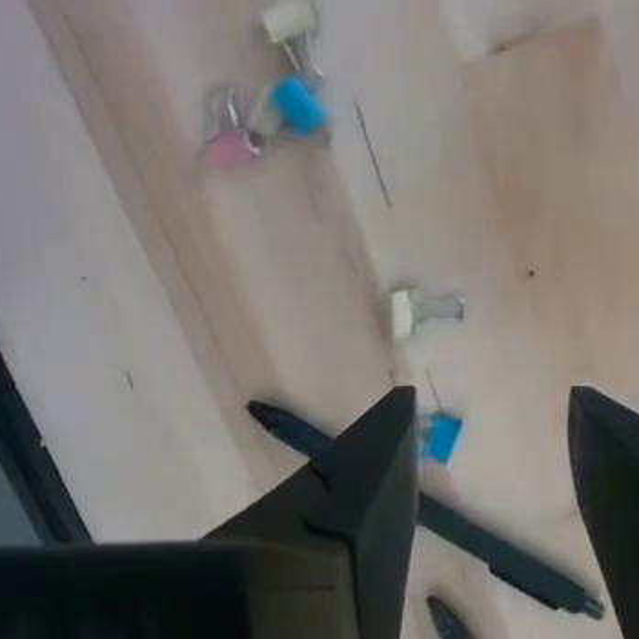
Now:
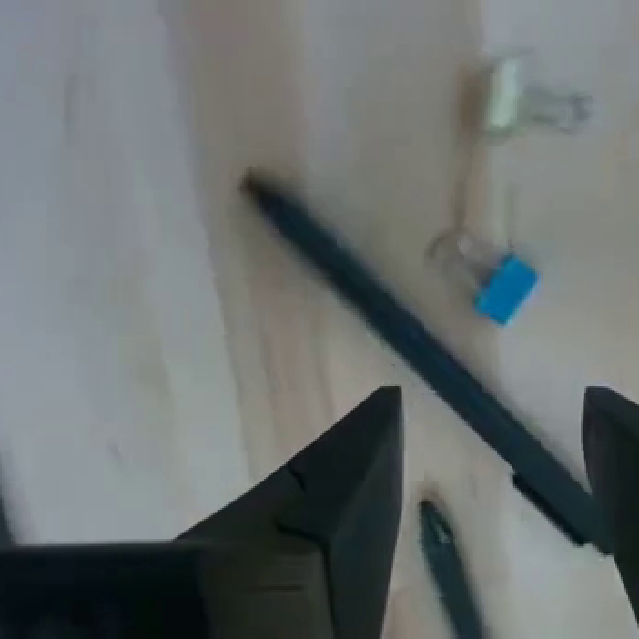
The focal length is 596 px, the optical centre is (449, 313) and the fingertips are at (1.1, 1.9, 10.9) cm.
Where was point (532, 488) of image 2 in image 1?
[507, 576]
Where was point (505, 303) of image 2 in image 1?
[442, 448]
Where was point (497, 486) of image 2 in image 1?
[482, 576]
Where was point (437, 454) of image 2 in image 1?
[433, 563]
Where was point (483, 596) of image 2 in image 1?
out of view
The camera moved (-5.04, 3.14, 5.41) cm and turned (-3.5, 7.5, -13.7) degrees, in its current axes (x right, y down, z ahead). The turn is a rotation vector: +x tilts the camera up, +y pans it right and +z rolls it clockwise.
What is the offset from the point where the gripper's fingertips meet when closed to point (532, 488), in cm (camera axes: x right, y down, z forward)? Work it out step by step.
Same point in image 1: (507, 576)
Lens distortion: small
Corrected for the turn = (507, 576) rotated by (3.5, -7.5, 13.7) degrees = (371, 531)
Disparity in x = 371 - 532 = -161 px
Pixels from centre = 371 - 449 = -78 px
Depth = (focal length * move right - pixels from centre * move ahead) / disparity = (596 * (-5.04) - (-78) * 5.41) / (-161) = (-3003.84 - (-421.98)) / (-161) = -2581.86 / (-161) = 16.0 cm
Right of the camera = (x - centre x) * depth / focal length = (532 - 449) * 16.0 / 596 = 2.2 cm
Down from the camera = (y - centre y) * depth / focal length = (488 - 313) * 16.0 / 596 = 4.7 cm
From the fingertips = (right, down, depth) - fingertips = (2.2, 4.7, 16.0) - (1.1, 1.9, 10.9) = (1.1, 2.8, 5.1) cm
Would closing now pinch that exact spot? no
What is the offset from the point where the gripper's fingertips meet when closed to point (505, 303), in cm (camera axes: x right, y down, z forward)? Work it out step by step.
Same point in image 1: (442, 448)
Lens distortion: small
Corrected for the turn = (442, 448) rotated by (3.5, -7.5, 13.7) degrees = (337, 397)
Disparity in x = 337 - 505 = -168 px
Pixels from centre = 337 - 449 = -112 px
Depth = (focal length * move right - pixels from centre * move ahead) / disparity = (596 * (-5.04) - (-112) * 5.41) / (-168) = (-3003.84 - (-605.92)) / (-168) = -2397.92 / (-168) = 14.3 cm
Right of the camera = (x - centre x) * depth / focal length = (505 - 449) * 14.3 / 596 = 1.3 cm
Down from the camera = (y - centre y) * depth / focal length = (303 - 313) * 14.3 / 596 = -0.2 cm
From the fingertips = (right, down, depth) - fingertips = (1.3, -0.2, 14.3) - (1.1, 1.9, 10.9) = (0.2, -2.1, 3.4) cm
Would closing now pinch that exact spot? no
